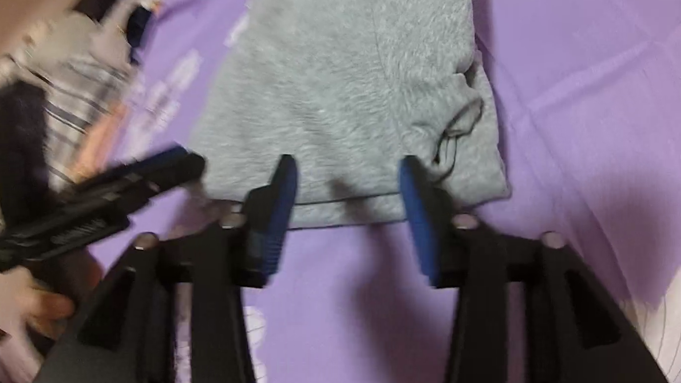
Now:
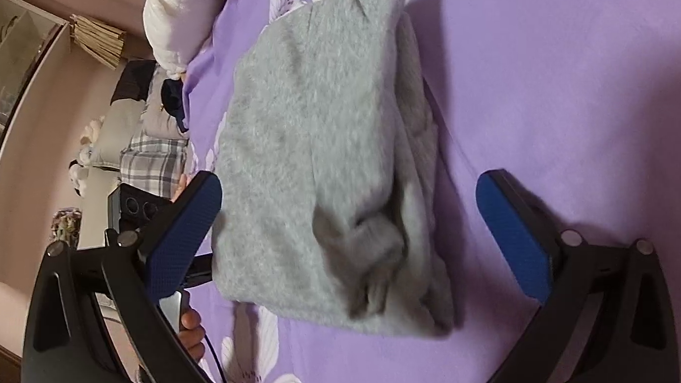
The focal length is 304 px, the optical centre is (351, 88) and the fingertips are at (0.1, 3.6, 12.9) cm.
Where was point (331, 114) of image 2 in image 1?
[402, 20]
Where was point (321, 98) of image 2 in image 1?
[390, 10]
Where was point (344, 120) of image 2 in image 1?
[424, 20]
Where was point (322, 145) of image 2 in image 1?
[392, 38]
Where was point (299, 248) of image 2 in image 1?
[335, 131]
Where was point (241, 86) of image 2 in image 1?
[272, 1]
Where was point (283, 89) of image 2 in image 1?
[342, 1]
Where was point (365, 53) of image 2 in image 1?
out of view
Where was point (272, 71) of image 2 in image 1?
out of view
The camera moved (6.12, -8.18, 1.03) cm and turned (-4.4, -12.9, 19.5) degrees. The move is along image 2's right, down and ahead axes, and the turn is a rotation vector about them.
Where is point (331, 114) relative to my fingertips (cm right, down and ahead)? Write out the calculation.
Same point in image 1: (402, 20)
Lens distortion: small
Without the rotation = (402, 20) rotated by (4.4, 12.9, -19.5) degrees = (444, -36)
Disparity in y = -36 - 114 = -150 px
Pixels from centre = -36 - 88 = -124 px
Depth = (focal length * move down - pixels from centre * move ahead) / disparity = (304 * (-8.18) - (-124) * 1.03) / (-150) = (-2486.72 - (-127.72)) / (-150) = -2359 / (-150) = 15.7 cm
Right of the camera = (x - centre x) * depth / focal length = (331 - 351) * 15.7 / 304 = -1.0 cm
Down from the camera = (y - centre y) * depth / focal length = (114 - 88) * 15.7 / 304 = 1.3 cm
Offset = (right, down, depth) - fingertips = (-1.0, 1.3, 15.7) - (0.1, 3.6, 12.9) = (-1.1, -2.3, 2.8) cm
Would closing now pinch that exact spot? no
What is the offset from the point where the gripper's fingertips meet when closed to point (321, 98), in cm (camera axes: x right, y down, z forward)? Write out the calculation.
Same point in image 1: (390, 10)
Lens distortion: small
Without the rotation = (390, 10) rotated by (4.4, 12.9, -19.5) degrees = (428, -41)
Disparity in y = -41 - 98 = -139 px
Pixels from centre = -41 - 88 = -129 px
Depth = (focal length * move down - pixels from centre * move ahead) / disparity = (304 * (-8.18) - (-129) * 1.03) / (-139) = (-2486.72 - (-132.87)) / (-139) = -2353.85 / (-139) = 16.9 cm
Right of the camera = (x - centre x) * depth / focal length = (321 - 351) * 16.9 / 304 = -1.7 cm
Down from the camera = (y - centre y) * depth / focal length = (98 - 88) * 16.9 / 304 = 0.6 cm
Offset = (right, down, depth) - fingertips = (-1.7, 0.6, 16.9) - (0.1, 3.6, 12.9) = (-1.8, -3.0, 4.0) cm
Would closing now pinch that exact spot? no
